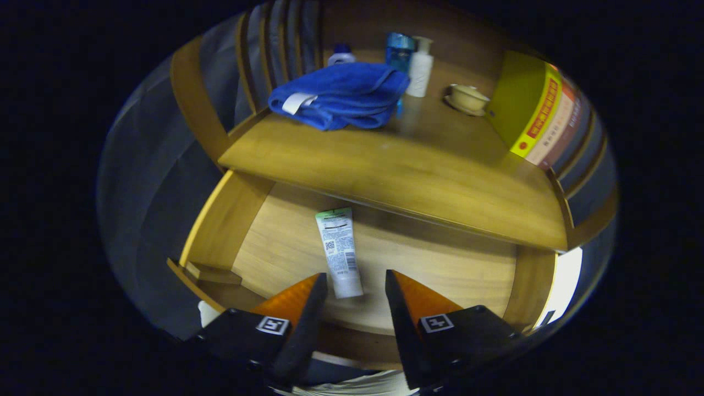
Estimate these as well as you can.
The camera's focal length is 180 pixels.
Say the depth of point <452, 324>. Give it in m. roughly 0.052 meters
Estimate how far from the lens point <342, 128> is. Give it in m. roughly 0.266 meters
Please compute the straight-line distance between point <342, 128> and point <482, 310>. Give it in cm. roughly 30.1 centimeters
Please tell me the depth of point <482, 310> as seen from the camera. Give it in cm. roughly 5.7 centimeters
